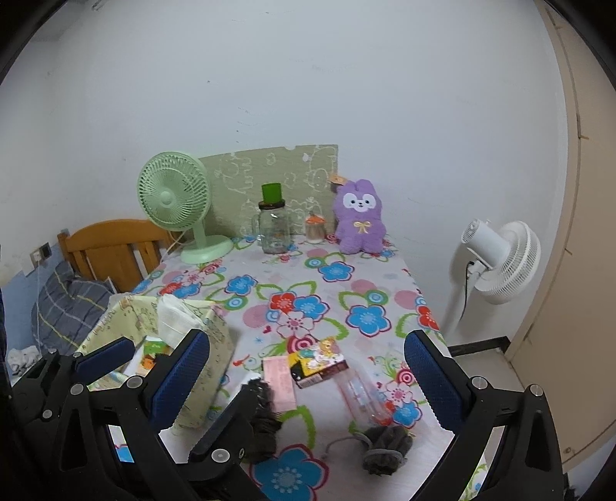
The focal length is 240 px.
If you use the green fan at (174, 192) as a reference, is the white fan at (508, 253) on the left or the right in the photo?
right
Hey, how would you shift the white fan at (508, 253) so it ends up where the purple plush bunny at (358, 205) is? Use the camera's left/right, up/down and forward/back. (Unit: inches)
left: 18.7; up: 4.8; forward: 3.5
is the purple plush bunny narrow enough for a gripper opening of 3 in? Reply YES or NO.
NO
